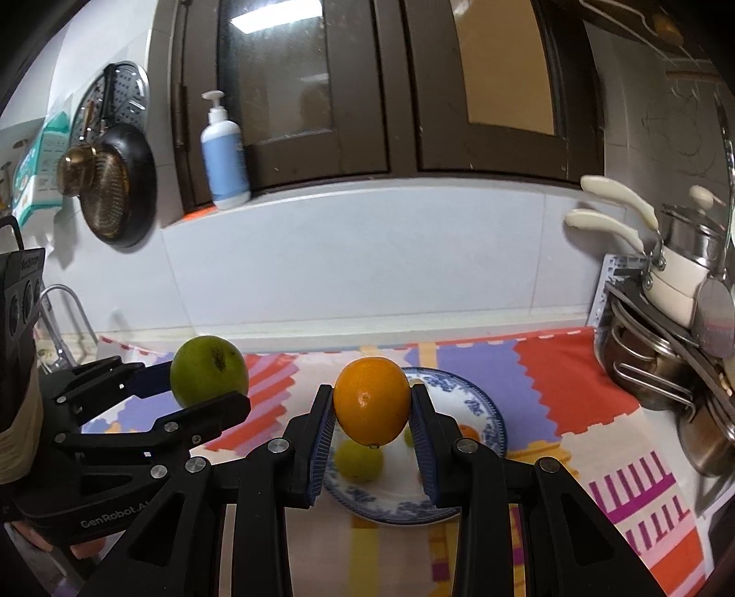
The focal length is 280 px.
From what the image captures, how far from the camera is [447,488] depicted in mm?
62

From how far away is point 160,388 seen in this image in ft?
0.433

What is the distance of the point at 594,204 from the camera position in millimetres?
302

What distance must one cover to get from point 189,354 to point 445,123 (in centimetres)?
40.9

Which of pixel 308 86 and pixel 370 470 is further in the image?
pixel 308 86

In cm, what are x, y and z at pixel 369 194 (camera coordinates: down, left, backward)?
(-14.9, 0.3, -32.7)

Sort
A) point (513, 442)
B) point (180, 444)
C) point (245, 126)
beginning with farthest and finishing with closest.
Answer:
point (245, 126), point (513, 442), point (180, 444)

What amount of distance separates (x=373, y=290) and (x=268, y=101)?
343 mm

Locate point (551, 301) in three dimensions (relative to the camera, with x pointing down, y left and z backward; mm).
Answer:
(-22, -290, -392)

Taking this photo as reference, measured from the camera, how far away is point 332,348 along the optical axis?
1.395 feet

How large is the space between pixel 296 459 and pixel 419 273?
336 millimetres

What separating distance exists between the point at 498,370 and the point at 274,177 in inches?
17.08

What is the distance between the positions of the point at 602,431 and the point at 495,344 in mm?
211

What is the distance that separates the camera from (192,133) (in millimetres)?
325

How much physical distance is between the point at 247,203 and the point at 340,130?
16.8cm

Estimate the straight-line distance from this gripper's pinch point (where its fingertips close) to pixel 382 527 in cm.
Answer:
17.3

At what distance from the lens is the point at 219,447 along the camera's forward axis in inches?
11.31

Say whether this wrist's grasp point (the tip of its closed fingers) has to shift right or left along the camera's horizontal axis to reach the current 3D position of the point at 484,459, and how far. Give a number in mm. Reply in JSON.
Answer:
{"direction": "right", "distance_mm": 30}

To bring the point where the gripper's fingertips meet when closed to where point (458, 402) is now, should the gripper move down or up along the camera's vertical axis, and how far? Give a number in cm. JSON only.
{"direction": "down", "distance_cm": 6.9}

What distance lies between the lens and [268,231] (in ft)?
1.155

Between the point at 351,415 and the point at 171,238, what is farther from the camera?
the point at 171,238

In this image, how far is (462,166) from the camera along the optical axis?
0.357 meters

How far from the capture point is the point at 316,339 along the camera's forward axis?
0.421 m

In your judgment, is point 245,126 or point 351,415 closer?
point 351,415

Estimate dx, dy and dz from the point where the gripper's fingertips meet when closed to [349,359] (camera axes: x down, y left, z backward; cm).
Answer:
(2.8, 3.3, -28.3)

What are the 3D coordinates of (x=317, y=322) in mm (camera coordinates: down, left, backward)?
(10, 81, -423)

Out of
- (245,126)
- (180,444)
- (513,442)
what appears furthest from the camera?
(245,126)
